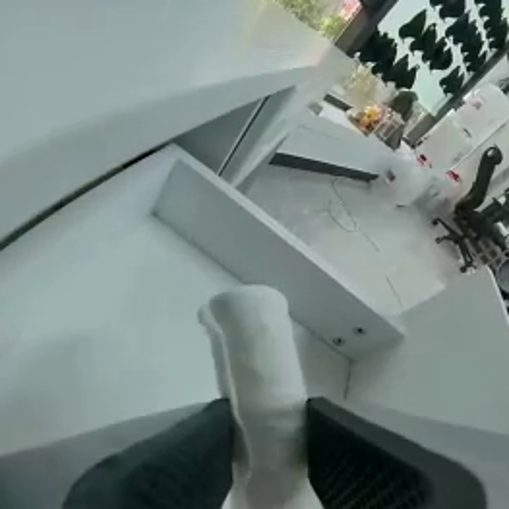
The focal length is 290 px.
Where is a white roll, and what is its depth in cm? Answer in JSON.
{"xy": [258, 395], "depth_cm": 10.2}
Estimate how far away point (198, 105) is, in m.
0.08
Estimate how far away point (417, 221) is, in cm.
273.1
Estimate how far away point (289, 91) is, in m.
0.22
